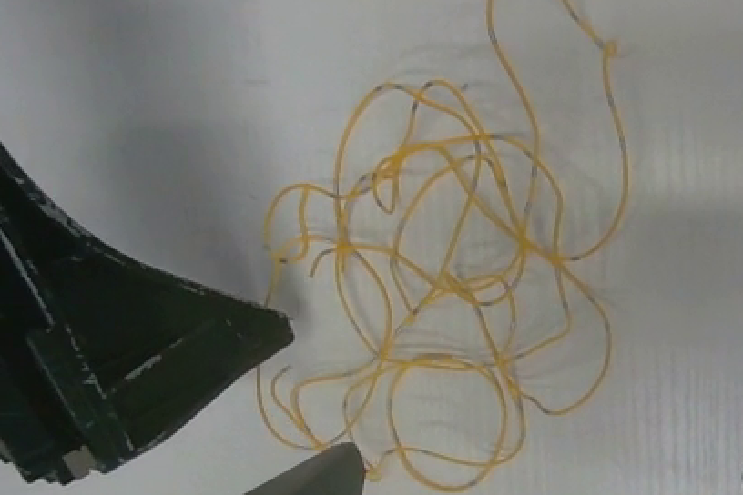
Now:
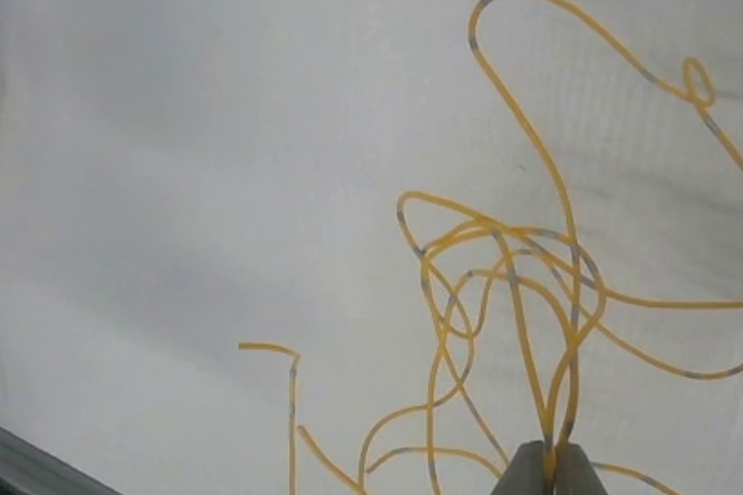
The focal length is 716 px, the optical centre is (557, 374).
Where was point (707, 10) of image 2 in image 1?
[365, 61]
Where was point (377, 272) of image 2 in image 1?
hidden
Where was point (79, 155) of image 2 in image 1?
out of view
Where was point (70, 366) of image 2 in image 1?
out of view
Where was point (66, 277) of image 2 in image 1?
out of view
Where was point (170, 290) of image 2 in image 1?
out of view
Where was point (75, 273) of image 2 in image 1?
out of view
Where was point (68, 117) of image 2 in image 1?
out of view
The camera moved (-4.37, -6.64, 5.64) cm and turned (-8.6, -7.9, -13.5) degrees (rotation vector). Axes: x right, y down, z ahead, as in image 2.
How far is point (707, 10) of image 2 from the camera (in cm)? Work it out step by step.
In image 1: (365, 61)
Lens distortion: small
Corrected for the turn = (365, 61) rotated by (8.6, 7.9, 13.5) degrees = (551, -96)
Parallax in x = 551 - 707 = -156 px
Pixels from centre = 551 - 557 = -6 px
Depth = (focal length * move right - pixels from centre * move ahead) / parallax = (716 * (-4.37) - (-6) * 5.64) / (-156) = (-3128.92 - (-33.84)) / (-156) = -3095.08 / (-156) = 19.8 cm
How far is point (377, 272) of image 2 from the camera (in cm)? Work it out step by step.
In image 1: hidden, so can't triangulate
Depth ~ 27.0 cm
